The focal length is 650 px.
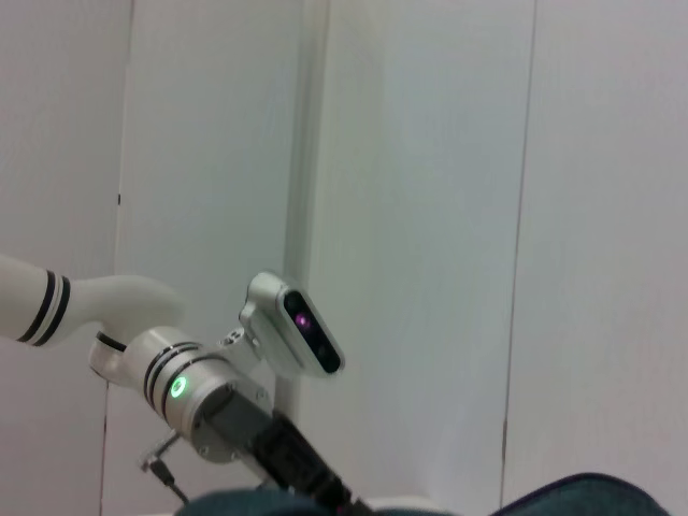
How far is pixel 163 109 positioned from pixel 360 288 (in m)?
0.695

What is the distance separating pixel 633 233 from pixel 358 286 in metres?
0.618

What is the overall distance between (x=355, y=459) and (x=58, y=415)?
0.730 meters

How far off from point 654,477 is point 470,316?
0.940 ft

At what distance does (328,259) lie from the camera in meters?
1.307

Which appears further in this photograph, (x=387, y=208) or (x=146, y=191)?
(x=146, y=191)

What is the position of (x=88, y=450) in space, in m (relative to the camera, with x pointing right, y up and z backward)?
(-0.583, -0.425, -1.461)

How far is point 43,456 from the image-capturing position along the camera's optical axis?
1430mm

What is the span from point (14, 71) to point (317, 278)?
31.95 inches

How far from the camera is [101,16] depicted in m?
1.473

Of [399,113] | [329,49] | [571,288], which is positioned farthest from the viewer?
[329,49]

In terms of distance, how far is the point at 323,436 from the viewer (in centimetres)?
125.1

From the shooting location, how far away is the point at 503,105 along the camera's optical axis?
29.96 inches

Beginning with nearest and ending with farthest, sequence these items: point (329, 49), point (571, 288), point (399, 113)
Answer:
point (571, 288), point (399, 113), point (329, 49)

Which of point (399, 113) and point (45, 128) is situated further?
point (45, 128)

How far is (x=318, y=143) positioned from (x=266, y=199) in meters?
0.197

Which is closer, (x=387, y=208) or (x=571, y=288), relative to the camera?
(x=571, y=288)

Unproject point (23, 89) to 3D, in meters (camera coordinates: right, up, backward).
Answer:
(-0.722, 0.375, -1.448)

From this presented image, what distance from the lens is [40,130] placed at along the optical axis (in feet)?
4.780

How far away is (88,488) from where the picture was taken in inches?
57.95

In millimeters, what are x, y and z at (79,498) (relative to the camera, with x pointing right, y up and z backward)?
(-607, -532, -1467)

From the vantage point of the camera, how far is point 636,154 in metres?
0.571

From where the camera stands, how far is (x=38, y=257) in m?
1.452
